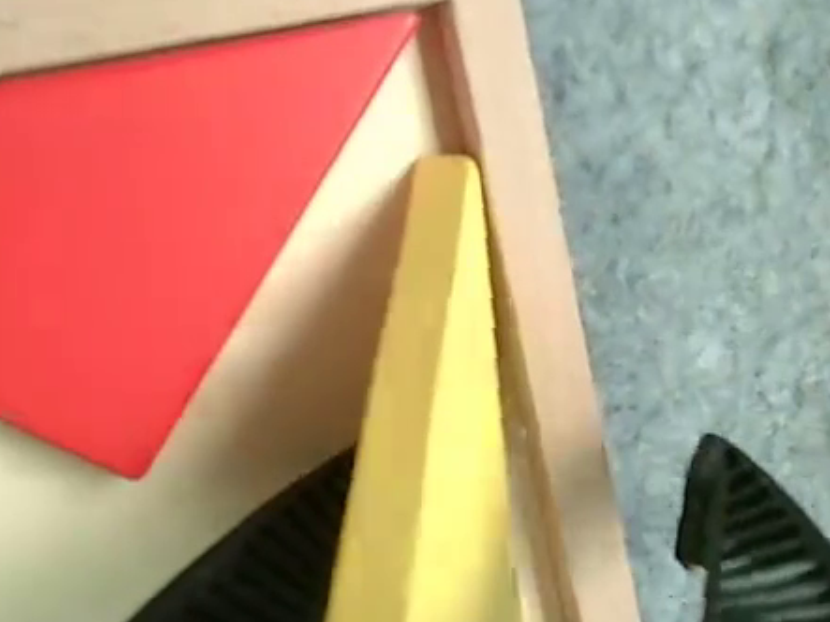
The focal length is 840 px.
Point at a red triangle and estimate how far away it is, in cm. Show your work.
Position in the image: (98, 242)
Edge pixels: (114, 62), (175, 424)
Size in the image = √((175 - 114)² + (424 - 62)²) = 367 px
True size ≈ 4.3 cm
Distance from the camera = focal length × true size / size in the image = 840 × 4.3 / 367 = 9.8 cm
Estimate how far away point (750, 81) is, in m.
0.14
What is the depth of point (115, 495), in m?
0.11
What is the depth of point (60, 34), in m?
0.09
